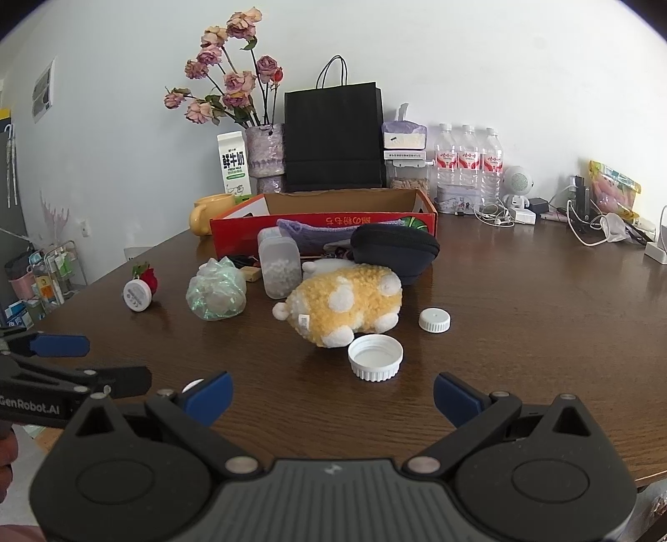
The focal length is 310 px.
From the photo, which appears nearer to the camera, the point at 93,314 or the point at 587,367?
the point at 587,367

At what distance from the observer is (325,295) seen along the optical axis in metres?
0.221

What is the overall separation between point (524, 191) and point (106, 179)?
1654 mm

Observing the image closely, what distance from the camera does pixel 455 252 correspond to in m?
0.444

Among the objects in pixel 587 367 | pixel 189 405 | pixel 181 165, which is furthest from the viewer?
pixel 181 165

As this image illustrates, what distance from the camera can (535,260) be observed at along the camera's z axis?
41.3 centimetres

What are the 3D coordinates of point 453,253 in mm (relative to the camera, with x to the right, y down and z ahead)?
(182, -73, 445)

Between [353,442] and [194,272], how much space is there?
372 mm

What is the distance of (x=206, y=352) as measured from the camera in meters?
0.262

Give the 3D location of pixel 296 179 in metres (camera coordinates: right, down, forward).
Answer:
(-0.101, -0.323, 0.776)

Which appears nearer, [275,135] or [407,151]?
[407,151]

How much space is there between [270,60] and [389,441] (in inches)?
31.35

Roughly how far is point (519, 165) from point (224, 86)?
92.1 centimetres

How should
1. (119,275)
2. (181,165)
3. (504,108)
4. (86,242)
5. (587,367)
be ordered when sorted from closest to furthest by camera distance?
(587,367) < (119,275) < (504,108) < (181,165) < (86,242)

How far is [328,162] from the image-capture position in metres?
0.731

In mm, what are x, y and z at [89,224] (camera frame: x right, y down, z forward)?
(-1329, -416, 1258)

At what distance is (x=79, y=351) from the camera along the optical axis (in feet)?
0.641

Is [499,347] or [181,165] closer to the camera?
[499,347]

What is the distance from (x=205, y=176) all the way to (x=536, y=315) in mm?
1054

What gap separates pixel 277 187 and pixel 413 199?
40.4 centimetres

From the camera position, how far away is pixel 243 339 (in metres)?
0.279

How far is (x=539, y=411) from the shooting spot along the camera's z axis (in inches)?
2.97

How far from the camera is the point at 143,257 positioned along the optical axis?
0.546 m
